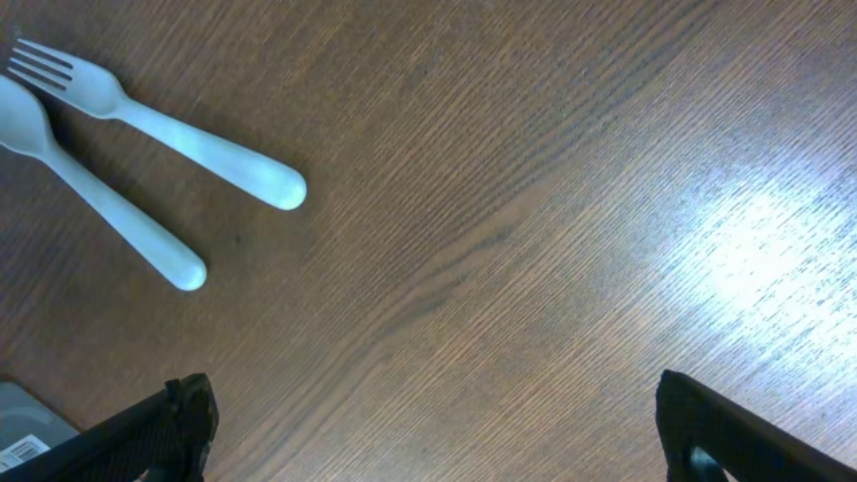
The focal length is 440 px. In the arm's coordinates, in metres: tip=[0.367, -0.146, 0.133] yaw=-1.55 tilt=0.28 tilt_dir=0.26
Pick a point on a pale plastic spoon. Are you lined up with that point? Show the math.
Pale plastic spoon: pixel (24, 127)
Spot straight below the gripper: (443, 264)
Gap right in the image ~ -0.223 m
Gap up in the image ~ 0.070 m
Image right, in the arm's axes = (cos(yaw), sin(yaw)) = (cos(-1.55), sin(-1.55)) = (0.021, -1.000)
Image up, in the arm's axes = (-sin(yaw), cos(yaw)) = (1.000, 0.021)
Move = gap right * image right + gap up * image up = -0.223 * (0.021, -1.000) + 0.070 * (1.000, 0.021) = (0.065, 0.224) m
Goal = tip + move = (0.367, -0.146) + (0.065, 0.224) = (0.432, 0.078) m
Length of the move = sqrt(0.065**2 + 0.224**2) = 0.233 m
Lined up (within 0.02 m)? 0.233 >= 0.02, so no
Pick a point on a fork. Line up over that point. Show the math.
Fork: pixel (87, 87)
Spot straight below the gripper: (443, 264)
Gap right in the image ~ -0.185 m
Gap up in the image ~ 0.091 m
Image right, in the arm's axes = (cos(yaw), sin(yaw)) = (cos(-1.55), sin(-1.55)) = (0.021, -1.000)
Image up, in the arm's axes = (-sin(yaw), cos(yaw)) = (1.000, 0.021)
Move = gap right * image right + gap up * image up = -0.185 * (0.021, -1.000) + 0.091 * (1.000, 0.021) = (0.087, 0.187) m
Goal = tip + move = (0.367, -0.146) + (0.087, 0.187) = (0.454, 0.041) m
Length of the move = sqrt(0.087**2 + 0.187**2) = 0.206 m
Lined up before moving (within 0.02 m)? 0.206 >= 0.02, so no
